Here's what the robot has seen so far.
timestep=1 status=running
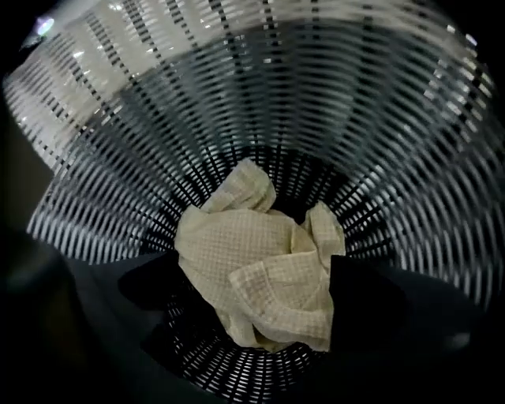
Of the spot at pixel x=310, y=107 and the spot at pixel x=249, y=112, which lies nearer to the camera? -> The spot at pixel x=310, y=107
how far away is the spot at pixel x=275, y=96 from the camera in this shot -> About 4.1 in
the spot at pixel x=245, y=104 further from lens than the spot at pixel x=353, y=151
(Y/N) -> Y
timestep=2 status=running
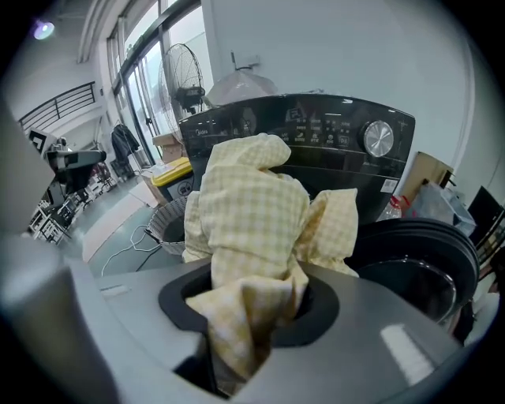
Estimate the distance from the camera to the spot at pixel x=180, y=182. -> About 32.2 in
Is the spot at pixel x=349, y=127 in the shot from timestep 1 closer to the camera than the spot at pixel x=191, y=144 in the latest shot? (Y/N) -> Y
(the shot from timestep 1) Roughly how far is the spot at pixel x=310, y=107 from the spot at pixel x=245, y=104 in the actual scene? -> About 2.9 in
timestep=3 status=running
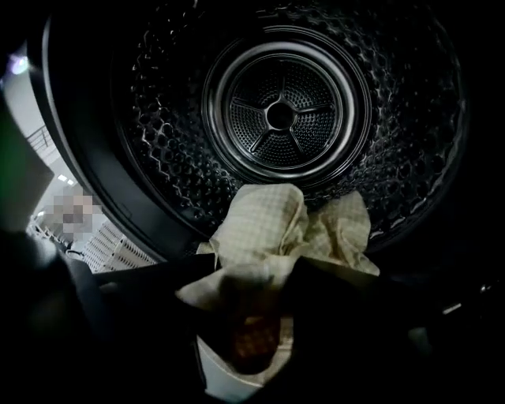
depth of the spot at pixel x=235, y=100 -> About 12.7 in
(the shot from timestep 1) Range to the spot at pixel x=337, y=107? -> About 3.2 in
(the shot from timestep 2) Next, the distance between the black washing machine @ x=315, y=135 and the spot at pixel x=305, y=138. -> About 0.8 in
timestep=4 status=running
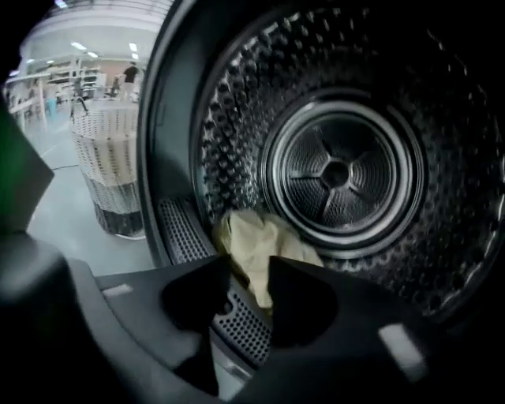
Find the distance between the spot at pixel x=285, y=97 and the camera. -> About 11.4 in
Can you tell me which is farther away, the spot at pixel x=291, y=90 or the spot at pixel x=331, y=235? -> The spot at pixel x=331, y=235
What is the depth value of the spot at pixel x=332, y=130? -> About 11.8 in
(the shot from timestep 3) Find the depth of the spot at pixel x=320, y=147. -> About 13.8 in
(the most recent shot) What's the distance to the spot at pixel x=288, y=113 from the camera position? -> About 13.4 in
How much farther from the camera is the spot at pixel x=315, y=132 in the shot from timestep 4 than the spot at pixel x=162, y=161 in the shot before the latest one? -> 3.0 in
